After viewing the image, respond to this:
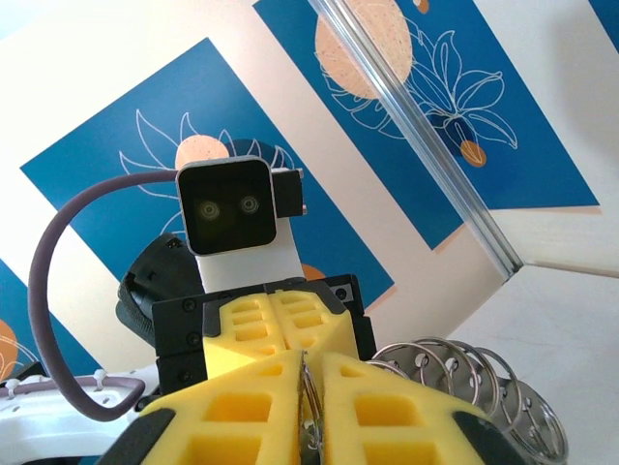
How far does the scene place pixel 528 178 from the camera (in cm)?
64.2

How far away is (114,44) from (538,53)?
0.684m

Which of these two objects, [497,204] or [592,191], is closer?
[592,191]

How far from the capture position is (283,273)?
0.633ft

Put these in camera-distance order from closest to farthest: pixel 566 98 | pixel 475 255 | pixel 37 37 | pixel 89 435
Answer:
1. pixel 89 435
2. pixel 566 98
3. pixel 37 37
4. pixel 475 255

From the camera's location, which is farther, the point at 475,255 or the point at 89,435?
the point at 475,255

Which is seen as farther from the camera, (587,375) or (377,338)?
(377,338)

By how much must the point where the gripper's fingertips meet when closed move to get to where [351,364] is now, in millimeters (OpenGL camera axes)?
(8, 5, 11)

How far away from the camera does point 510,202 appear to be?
727 millimetres

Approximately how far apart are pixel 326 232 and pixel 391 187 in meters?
0.168

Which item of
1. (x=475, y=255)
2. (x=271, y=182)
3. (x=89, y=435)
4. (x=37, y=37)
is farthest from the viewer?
(x=475, y=255)

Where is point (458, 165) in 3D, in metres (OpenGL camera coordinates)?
(0.313, 0.139, -0.783)

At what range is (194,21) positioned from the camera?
2.313ft

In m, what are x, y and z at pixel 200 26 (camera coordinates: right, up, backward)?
(-0.201, 0.386, -0.708)

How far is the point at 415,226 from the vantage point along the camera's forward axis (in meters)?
0.808

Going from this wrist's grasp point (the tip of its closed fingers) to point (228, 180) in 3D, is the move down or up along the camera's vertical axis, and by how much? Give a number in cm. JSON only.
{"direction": "up", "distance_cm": 5.7}

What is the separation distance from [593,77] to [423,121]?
0.345 meters

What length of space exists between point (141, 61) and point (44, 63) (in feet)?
0.526

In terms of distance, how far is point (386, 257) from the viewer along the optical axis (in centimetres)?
79.6

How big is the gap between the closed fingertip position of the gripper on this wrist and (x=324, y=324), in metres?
0.030

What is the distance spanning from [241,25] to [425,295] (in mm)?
659

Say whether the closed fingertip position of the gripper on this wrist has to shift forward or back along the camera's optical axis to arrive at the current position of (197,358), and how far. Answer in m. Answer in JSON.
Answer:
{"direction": "forward", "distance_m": 0.077}

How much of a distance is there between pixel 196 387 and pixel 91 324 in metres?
0.737

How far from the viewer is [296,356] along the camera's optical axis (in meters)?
0.086

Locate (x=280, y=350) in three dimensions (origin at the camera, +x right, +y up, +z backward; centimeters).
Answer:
(-0.8, -3.4, -10.9)

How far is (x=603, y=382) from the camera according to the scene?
47.2 centimetres

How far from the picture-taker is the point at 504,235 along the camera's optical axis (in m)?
0.816
